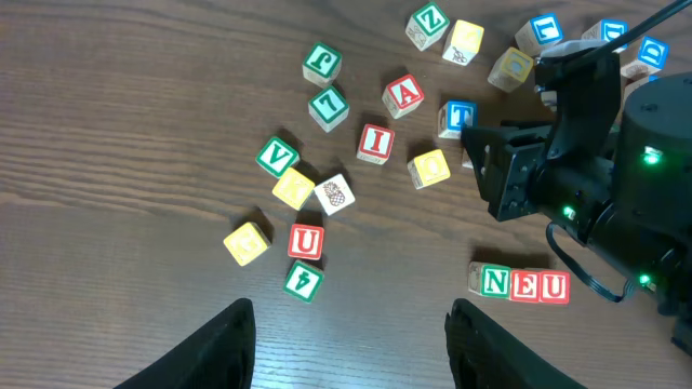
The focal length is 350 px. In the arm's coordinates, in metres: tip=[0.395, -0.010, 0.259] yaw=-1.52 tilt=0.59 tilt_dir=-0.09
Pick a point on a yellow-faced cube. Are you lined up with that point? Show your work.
Yellow-faced cube: at (294, 187)
Spot straight below the gripper: (322, 260)
Error right in the picture ~ -0.028 m
Error up in the picture ~ 0.069 m
Picture right, in the arm's axes = (cos(yaw), sin(yaw)) = (cos(-1.52), sin(-1.52)) = (0.051, -0.999)
Picture up, in the arm's axes = (-sin(yaw), cos(yaw)) = (0.999, 0.051)
Move = error right * picture right + error up * picture up = -0.028 * (0.051, -0.999) + 0.069 * (0.999, 0.051) = (0.068, 0.031) m
Target = tip + move = (0.395, -0.010) + (0.068, 0.031) = (0.463, 0.021) m
Length of the move = sqrt(0.068**2 + 0.031**2) = 0.075 m
Lined up (within 0.02 m)? 0.075 >= 0.02, so no
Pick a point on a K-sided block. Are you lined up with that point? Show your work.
K-sided block: at (402, 97)
Spot straight below the gripper: (322, 260)
Error right in the picture ~ 0.076 m
Error up in the picture ~ 0.161 m
Picture right, in the arm's axes = (cos(yaw), sin(yaw)) = (cos(-1.52), sin(-1.52)) = (0.051, -0.999)
Picture up, in the arm's axes = (-sin(yaw), cos(yaw)) = (0.999, 0.051)
Move = error right * picture right + error up * picture up = 0.076 * (0.051, -0.999) + 0.161 * (0.999, 0.051) = (0.165, -0.068) m
Target = tip + move = (0.395, -0.010) + (0.165, -0.068) = (0.560, -0.078) m
Length of the move = sqrt(0.165**2 + (-0.068)**2) = 0.178 m
Lined up (within 0.02 m)? 0.178 >= 0.02, so no
